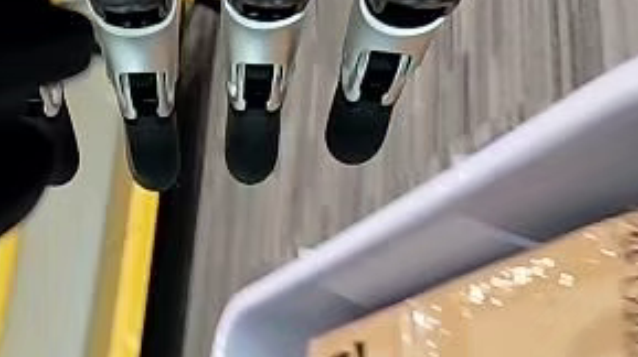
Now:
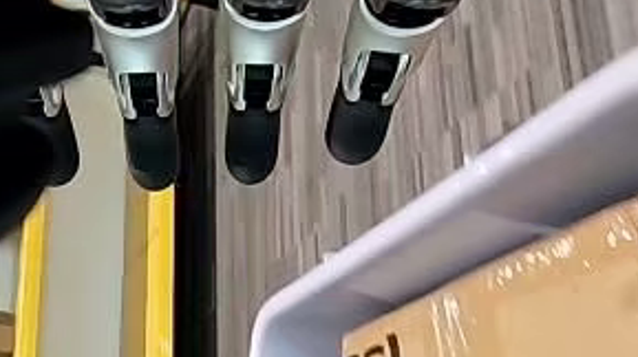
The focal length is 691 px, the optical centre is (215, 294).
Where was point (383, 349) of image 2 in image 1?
[349, 355]
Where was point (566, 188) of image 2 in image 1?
[553, 200]
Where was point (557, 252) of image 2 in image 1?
[536, 266]
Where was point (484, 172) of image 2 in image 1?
[471, 175]
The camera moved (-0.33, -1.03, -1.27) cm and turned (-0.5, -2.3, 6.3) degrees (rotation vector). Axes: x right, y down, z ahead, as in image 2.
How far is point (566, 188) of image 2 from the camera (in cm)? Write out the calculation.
In image 1: (553, 200)
Lens distortion: small
Without the rotation = (553, 200) rotated by (0.5, 2.3, -6.3) degrees = (575, 153)
Shift in y = 153 − 188 = -35 px
Pixels from centre = 153 − 294 = -141 px
Depth = (focal length × move down − pixels from centre × move ahead) / shift = (691 × (-1.03) − (-141) × (-1.27)) / (-35) = (-711.73 − 179.07) / (-35) = -890.8 / (-35) = 25.5 cm
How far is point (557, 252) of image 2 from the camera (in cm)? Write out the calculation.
In image 1: (536, 266)
Lens distortion: small
Without the rotation = (536, 266) rotated by (0.5, 2.3, -6.3) degrees = (565, 222)
Shift in y = 222 − 252 = -30 px
Pixels from centre = 222 − 294 = -72 px
Depth = (focal length × move down − pixels from centre × move ahead) / shift = (691 × (-1.03) − (-72) × (-1.27)) / (-30) = (-711.73 − 91.44) / (-30) = -803.17 / (-30) = 26.8 cm
